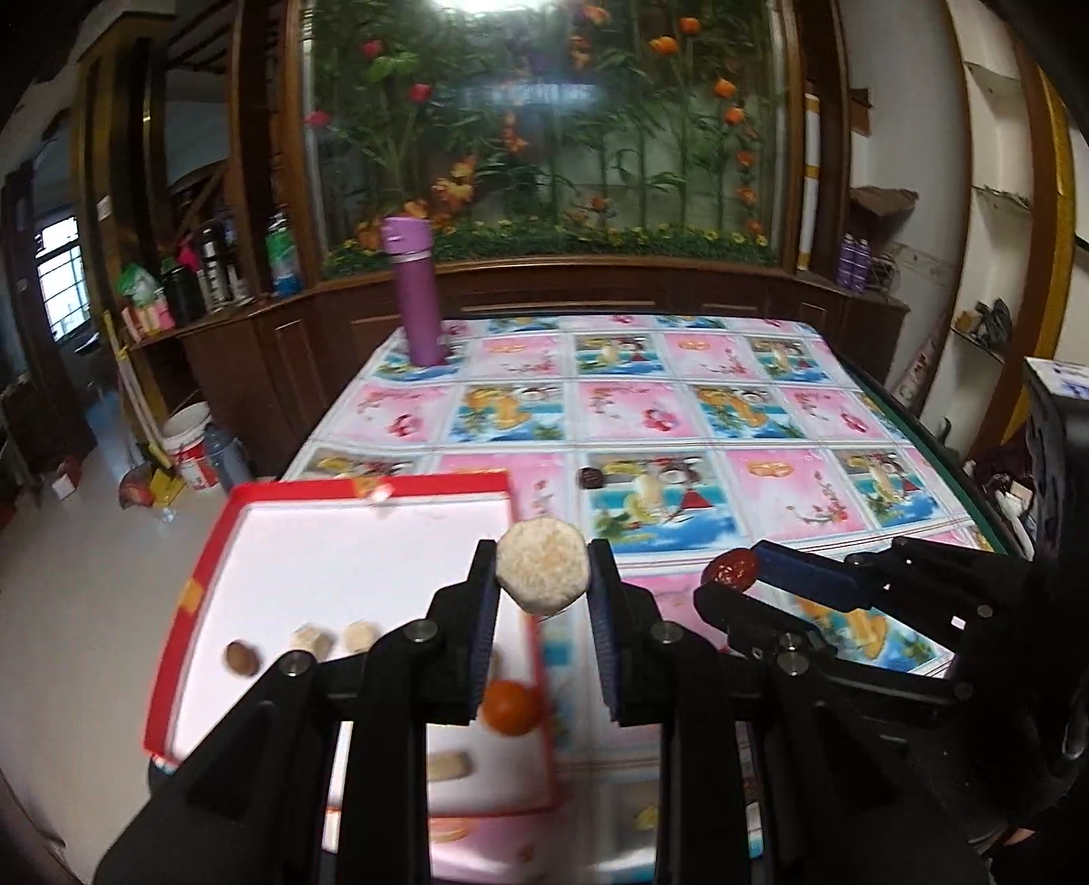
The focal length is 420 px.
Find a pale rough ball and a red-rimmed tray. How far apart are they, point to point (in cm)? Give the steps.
Pale rough ball: at (541, 566), depth ≈ 10.0 cm
Red-rimmed tray: at (261, 568), depth ≈ 27.7 cm
Offset across the image ≈ 23.7 cm
Depth offset = 27.7 - 10.0 = 17.7 cm
Distance = sqrt(offset across the image^2 + depth offset^2) = sqrt(23.7^2 + 17.7^2) = 29.6 cm
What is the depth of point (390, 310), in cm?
132.7
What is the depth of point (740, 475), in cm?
37.4
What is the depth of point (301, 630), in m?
0.213
